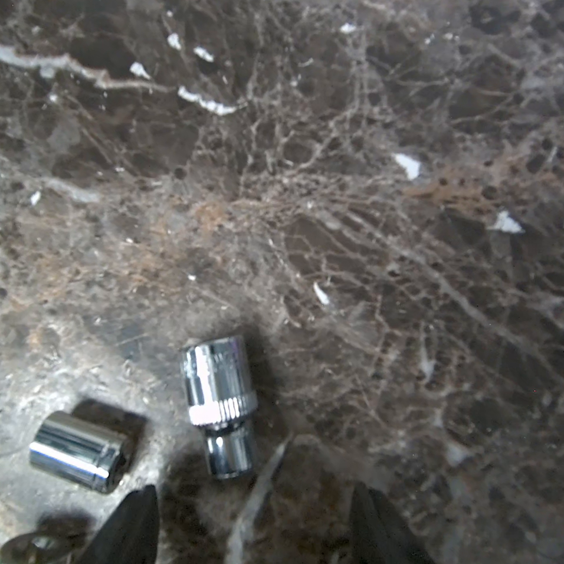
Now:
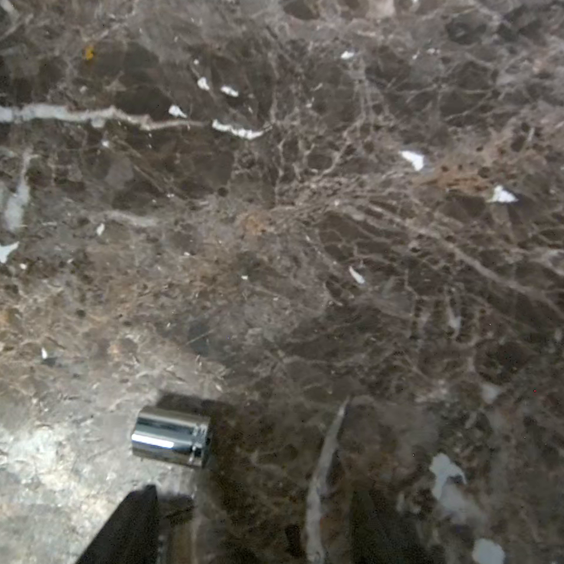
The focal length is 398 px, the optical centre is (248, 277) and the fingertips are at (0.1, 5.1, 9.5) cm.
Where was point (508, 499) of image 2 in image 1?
out of view
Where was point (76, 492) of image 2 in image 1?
out of view
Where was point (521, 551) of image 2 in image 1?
out of view
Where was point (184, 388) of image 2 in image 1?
[107, 396]
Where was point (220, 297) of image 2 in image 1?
[161, 297]
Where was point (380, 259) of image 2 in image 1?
[351, 278]
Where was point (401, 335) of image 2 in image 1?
[362, 371]
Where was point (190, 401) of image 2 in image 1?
[112, 411]
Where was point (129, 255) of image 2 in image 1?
[64, 232]
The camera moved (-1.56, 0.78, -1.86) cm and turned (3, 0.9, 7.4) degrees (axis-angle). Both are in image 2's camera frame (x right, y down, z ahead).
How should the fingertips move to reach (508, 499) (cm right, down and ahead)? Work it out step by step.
Same point in image 1: out of view, so can't triangulate
Depth by eye ≈ 11.2 cm
Right of the camera ≈ 7.3 cm
Down from the camera ≈ 5.8 cm
Offset = (right, down, depth) - fingertips = (7.3, 5.8, 11.2) - (0.1, 5.1, 9.5) = (7.2, 0.7, 1.7) cm
Between the fingers? no
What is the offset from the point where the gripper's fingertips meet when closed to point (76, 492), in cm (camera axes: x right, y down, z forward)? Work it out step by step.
Same point in image 1: out of view, so can't triangulate
Depth by eye ≈ 12.1 cm
Right of the camera ≈ -5.2 cm
Down from the camera ≈ 6.1 cm
Offset = (right, down, depth) - fingertips = (-5.2, 6.1, 12.1) - (0.1, 5.1, 9.5) = (-5.3, 1.0, 2.6) cm
Between the fingers? no
